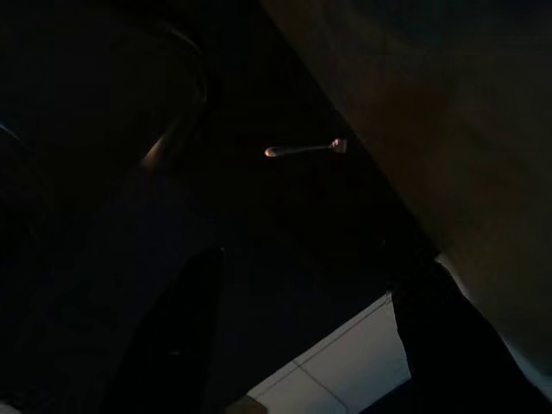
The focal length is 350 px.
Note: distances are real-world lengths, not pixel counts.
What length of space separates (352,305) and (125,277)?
1.524 ft

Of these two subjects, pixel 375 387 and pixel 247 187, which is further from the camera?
pixel 375 387

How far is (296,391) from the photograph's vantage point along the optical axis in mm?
815

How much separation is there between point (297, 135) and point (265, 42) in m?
0.158

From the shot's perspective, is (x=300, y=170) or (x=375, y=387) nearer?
(x=300, y=170)

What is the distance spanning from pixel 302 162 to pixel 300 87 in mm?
128

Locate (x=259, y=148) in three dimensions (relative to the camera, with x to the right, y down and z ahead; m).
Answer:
(-0.029, -0.094, 0.609)

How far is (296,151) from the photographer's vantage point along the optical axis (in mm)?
615

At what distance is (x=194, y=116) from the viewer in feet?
1.913

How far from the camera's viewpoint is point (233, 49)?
55.9 centimetres

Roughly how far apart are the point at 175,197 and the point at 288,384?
0.510 metres

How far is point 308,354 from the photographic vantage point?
784 millimetres

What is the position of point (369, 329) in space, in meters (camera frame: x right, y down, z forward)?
(0.209, 0.282, 0.780)

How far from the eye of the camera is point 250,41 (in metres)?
0.556

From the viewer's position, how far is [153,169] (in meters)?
0.600

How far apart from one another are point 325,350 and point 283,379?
0.120 metres

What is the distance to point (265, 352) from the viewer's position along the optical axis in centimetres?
76.6

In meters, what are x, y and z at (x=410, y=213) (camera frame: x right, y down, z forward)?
(0.252, 0.020, 0.657)

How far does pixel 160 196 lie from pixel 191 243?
0.105 m

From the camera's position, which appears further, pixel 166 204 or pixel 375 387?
pixel 375 387

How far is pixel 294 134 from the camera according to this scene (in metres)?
0.608
